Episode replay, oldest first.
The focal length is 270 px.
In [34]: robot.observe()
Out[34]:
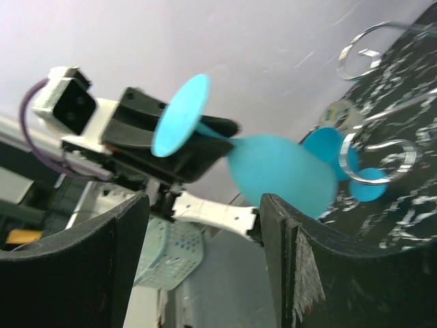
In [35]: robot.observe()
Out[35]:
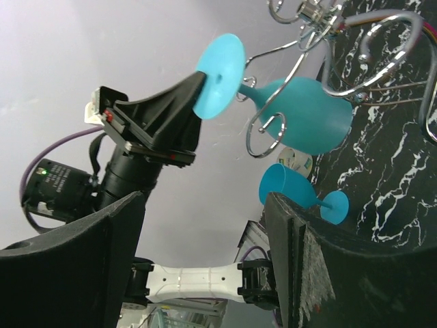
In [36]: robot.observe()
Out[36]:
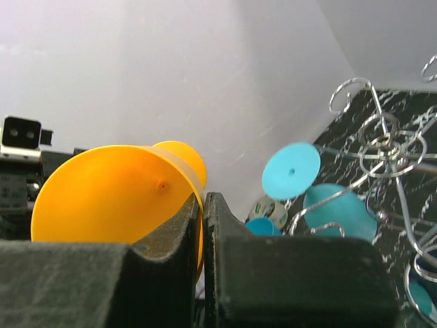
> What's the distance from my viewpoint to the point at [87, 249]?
3.3 cm
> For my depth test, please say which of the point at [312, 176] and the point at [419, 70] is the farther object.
The point at [419, 70]
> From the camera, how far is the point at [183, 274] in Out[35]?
52.4 cm
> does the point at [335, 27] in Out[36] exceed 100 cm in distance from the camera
No
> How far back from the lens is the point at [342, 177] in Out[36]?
68.1 cm
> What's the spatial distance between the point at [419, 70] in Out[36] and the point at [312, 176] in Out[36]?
62.9 cm
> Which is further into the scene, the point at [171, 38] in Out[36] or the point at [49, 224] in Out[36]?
The point at [171, 38] in Out[36]
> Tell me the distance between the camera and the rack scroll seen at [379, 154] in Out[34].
55.1 cm
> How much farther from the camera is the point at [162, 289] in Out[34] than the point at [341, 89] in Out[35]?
40.3 cm
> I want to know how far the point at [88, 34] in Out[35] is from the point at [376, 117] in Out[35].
67.0 cm
